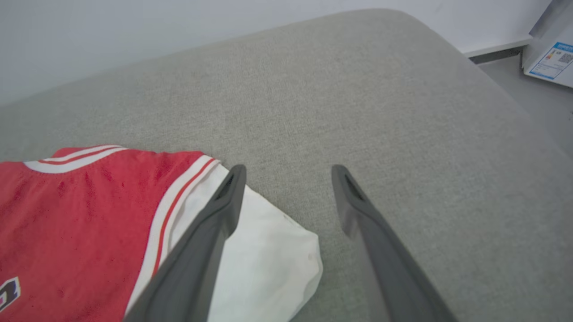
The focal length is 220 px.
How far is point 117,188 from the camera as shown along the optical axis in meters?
0.173

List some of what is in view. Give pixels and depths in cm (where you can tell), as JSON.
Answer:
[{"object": "labelled box", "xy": [553, 57]}, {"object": "white sleeve", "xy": [264, 260], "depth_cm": 15.2}]

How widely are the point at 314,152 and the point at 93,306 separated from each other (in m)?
0.195

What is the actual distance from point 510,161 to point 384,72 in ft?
0.469

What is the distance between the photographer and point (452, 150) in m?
0.184

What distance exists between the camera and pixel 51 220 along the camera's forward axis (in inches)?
6.43

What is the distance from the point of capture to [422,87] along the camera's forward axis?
22.7 cm

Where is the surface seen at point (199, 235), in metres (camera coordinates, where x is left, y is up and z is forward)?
(0.027, -0.024, 0.069)

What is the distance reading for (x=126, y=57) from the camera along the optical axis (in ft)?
1.562

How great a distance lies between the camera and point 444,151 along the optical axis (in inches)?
7.24

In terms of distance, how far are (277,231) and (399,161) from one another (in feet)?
0.382

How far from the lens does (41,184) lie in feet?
0.576

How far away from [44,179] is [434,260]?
0.312 metres

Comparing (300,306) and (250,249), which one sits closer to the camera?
(300,306)

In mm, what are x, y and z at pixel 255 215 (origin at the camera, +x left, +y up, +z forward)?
(23, -43, 168)

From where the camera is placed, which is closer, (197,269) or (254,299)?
(197,269)

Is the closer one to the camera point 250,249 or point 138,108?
point 250,249

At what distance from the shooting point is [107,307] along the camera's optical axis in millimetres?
140
